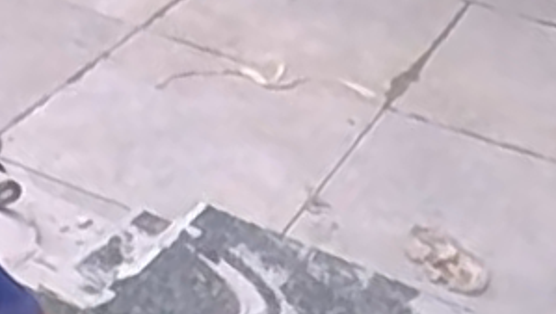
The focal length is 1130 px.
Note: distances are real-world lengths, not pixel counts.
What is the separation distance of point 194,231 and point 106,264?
59 mm

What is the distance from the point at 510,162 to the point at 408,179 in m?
0.226

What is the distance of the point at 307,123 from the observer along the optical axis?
229.3 centimetres

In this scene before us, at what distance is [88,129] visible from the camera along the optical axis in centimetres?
216.5

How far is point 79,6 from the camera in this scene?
2.542 metres

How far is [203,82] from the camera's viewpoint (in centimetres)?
235.5

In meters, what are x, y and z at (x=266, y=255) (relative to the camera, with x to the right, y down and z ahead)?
(-0.007, 0.060, 0.683)

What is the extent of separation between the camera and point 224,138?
223.3cm

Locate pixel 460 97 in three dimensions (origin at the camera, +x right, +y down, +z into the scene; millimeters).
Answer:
(380, -124, 2399)

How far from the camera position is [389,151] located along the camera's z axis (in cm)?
226.6

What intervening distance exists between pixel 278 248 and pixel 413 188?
147.2 centimetres

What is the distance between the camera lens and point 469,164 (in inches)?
88.42

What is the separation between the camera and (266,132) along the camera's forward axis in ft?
7.423

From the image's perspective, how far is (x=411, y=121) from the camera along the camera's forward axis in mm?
2342

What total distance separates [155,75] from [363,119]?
44.7 cm

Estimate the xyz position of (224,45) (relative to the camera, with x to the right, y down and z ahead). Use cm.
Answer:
(-12.0, -24.7, 251.4)
